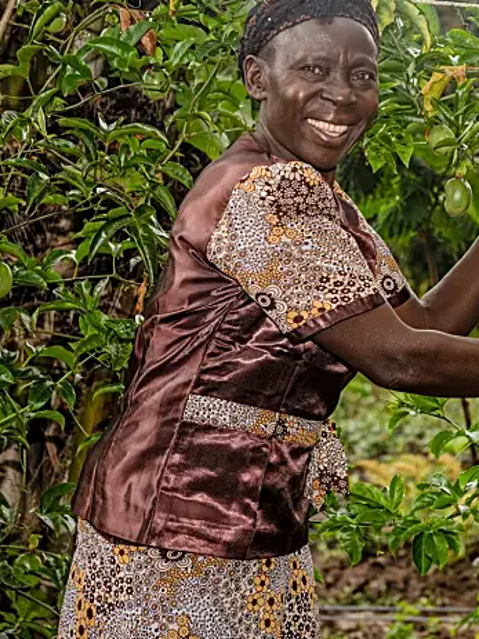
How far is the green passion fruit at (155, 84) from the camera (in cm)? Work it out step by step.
Edges: (155, 69), (155, 100)
True size ~ 4.8 cm
Size in the image = 100 - 69 = 31 px
Focal length ~ 1150 px
Distance = focal length * true size / size in the image = 1150 * 4.8 / 31 = 178.1 cm
